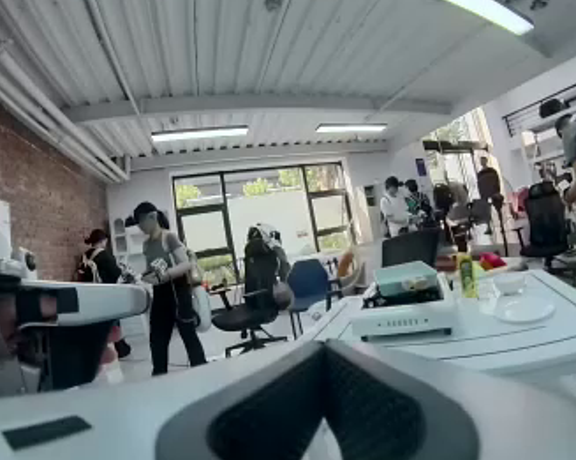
**Question:** Not the pixel distance, the real one: how far is the point at (252, 62) from the point at (180, 25)?
**Answer:** About 0.83 m.

**Question:** Can you tell me which is farther away, the point at (99, 69) or the point at (215, 341)?
**Answer:** The point at (215, 341).

**Question:** Say the depth of the point at (184, 6).
**Answer:** About 1.57 m.

**Question:** Judge whether the point at (474, 360) lies more than 0.89 m away from the camera. (Y/N)
**Answer:** N.

**Question:** How far do you reckon the point at (184, 6) is from the point at (215, 341)?
**Answer:** About 3.43 m.

**Question:** Does the point at (450, 36) appear closer to the camera than the point at (180, 25) in this picture? (Y/N)
**Answer:** N.

